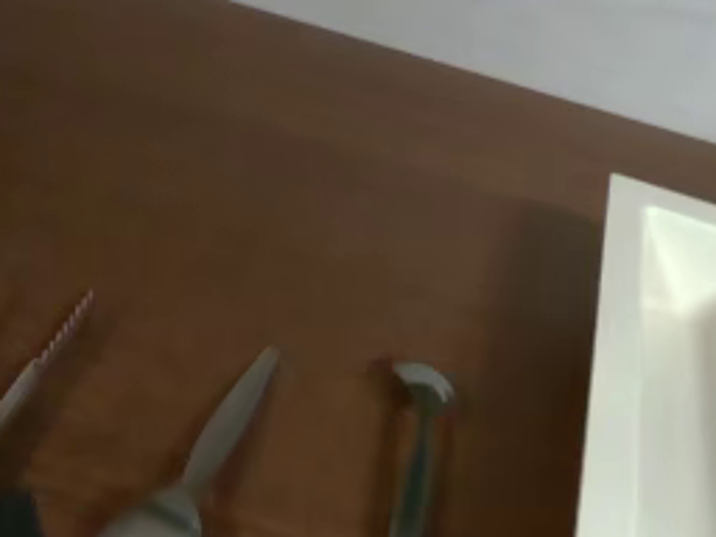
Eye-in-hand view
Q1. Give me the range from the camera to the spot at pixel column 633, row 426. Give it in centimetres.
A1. Roughly 28.7 centimetres from the viewpoint.

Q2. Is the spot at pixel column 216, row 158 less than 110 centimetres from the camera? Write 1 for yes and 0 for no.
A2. 1

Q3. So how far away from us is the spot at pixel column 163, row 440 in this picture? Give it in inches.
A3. Looks like 12.6 inches.

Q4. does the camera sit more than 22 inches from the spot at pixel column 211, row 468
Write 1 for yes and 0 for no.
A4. 0

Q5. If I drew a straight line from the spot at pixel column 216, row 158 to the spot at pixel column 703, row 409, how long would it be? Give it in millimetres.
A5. Somewhere around 262 millimetres.

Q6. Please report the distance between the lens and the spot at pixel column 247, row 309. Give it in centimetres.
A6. The depth is 38.1 centimetres.

